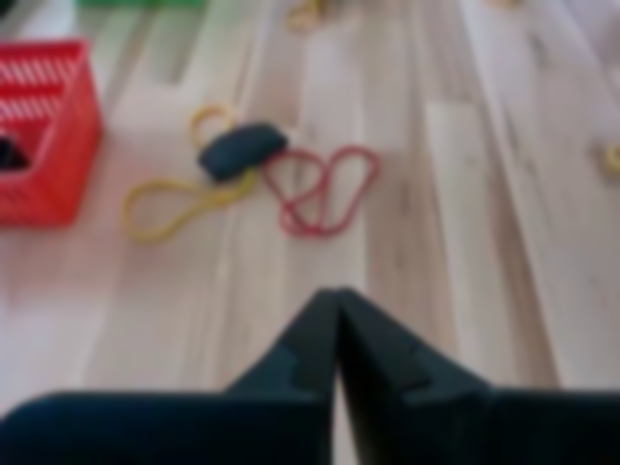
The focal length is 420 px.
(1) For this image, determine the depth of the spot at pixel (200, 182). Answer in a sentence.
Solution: It's 260 mm away.
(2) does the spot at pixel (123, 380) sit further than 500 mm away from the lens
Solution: No
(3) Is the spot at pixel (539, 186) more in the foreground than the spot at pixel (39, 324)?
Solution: No
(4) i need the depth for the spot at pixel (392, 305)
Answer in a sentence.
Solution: The depth is 214 mm.
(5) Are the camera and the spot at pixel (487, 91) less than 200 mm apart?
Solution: No
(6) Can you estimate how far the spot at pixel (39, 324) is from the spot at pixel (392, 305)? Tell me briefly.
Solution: 181 mm
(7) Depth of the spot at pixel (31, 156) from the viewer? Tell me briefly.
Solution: About 274 mm.
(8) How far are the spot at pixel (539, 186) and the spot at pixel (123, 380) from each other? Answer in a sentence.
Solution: It comes to 254 mm.
